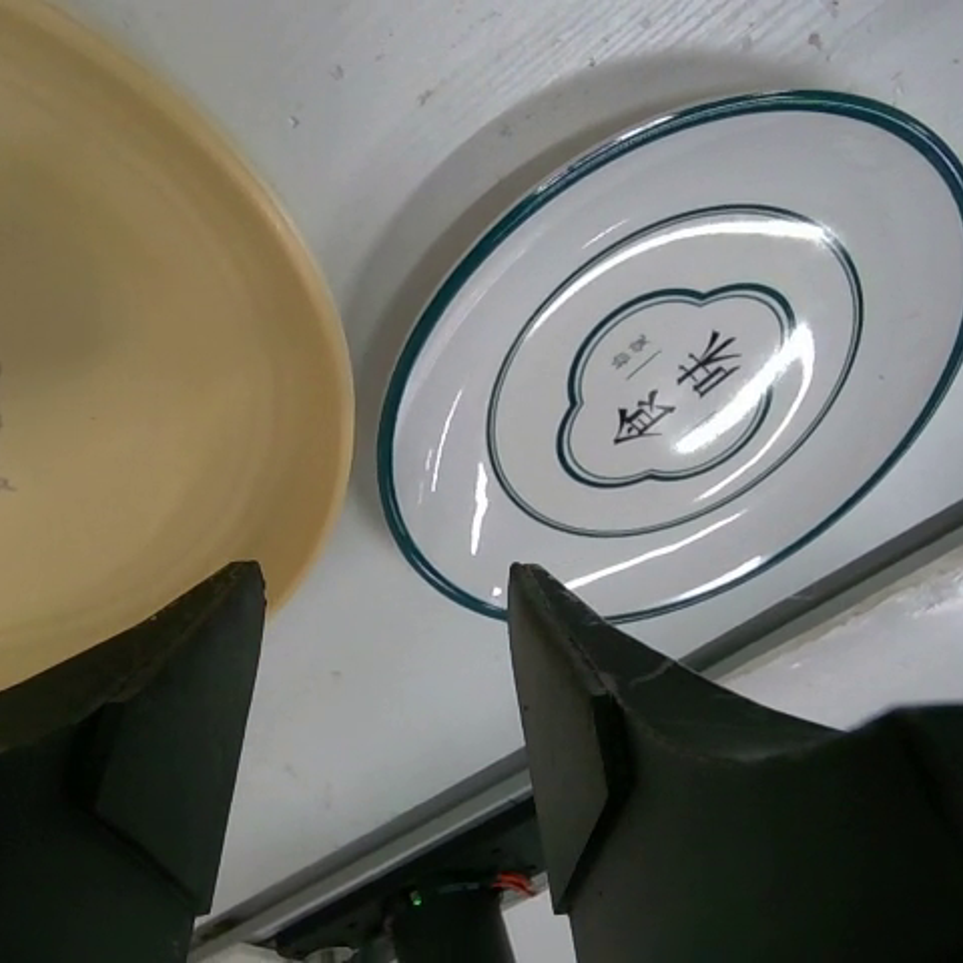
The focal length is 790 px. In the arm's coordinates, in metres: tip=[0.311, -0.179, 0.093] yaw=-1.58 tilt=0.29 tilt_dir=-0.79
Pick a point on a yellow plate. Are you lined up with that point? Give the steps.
Yellow plate: at (59, 382)
Spot straight below the gripper: (347, 446)
Offset right in the picture: about -0.062 m
Offset up in the picture: about 0.013 m
Picture right, in the arm's axes = (cos(yaw), sin(yaw)) = (cos(-1.58), sin(-1.58)) = (-0.009, -1.000)
Picture up, in the arm's axes = (-sin(yaw), cos(yaw)) = (1.000, -0.009)
Move = offset right * picture right + offset up * picture up = -0.062 * (-0.009, -1.000) + 0.013 * (1.000, -0.009) = (0.014, 0.062) m
Target = tip + move = (0.311, -0.179) + (0.014, 0.062) = (0.325, -0.117) m
Length of the move = sqrt(0.014^2 + 0.062^2) = 0.064 m
Lined up (within 0.02 m)? 0.064 >= 0.02, so no
